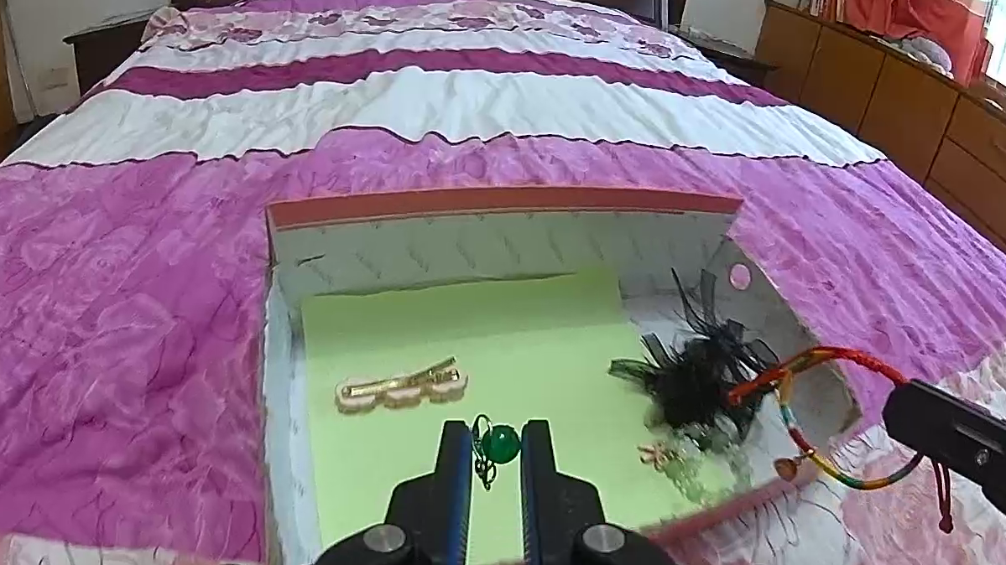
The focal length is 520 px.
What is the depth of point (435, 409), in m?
0.25
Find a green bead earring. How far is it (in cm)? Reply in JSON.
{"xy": [502, 446], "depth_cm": 12.5}
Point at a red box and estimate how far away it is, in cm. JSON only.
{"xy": [502, 203], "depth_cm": 25.2}
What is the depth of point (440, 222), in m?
0.25
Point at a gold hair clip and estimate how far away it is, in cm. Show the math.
Location: (401, 389)
Opposite edges: (336, 406), (466, 375)
Size in pixels = √((466 - 336)² + (406 - 375)²) = 134 px
True size ≈ 6.6 cm
Distance from the camera = focal length × true size / size in pixels = 520 × 6.6 / 134 = 25.6 cm
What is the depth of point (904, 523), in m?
0.21
